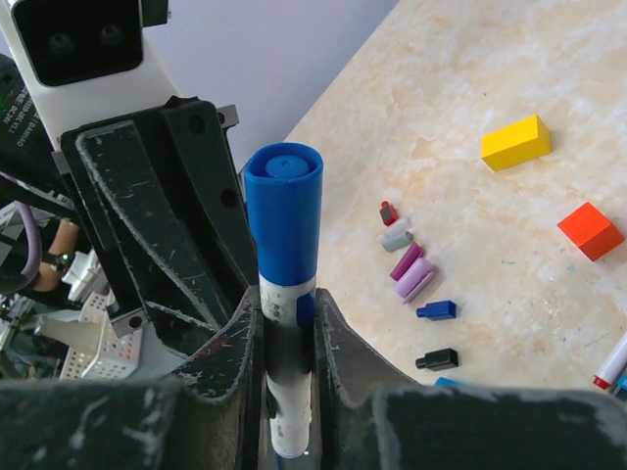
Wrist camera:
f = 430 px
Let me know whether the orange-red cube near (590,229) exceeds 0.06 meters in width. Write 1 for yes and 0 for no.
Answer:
0
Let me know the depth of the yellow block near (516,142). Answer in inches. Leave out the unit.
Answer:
14.0
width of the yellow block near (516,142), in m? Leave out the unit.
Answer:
0.034
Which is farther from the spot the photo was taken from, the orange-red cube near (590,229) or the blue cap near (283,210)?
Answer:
orange-red cube
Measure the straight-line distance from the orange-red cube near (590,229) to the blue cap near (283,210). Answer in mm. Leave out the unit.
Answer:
271
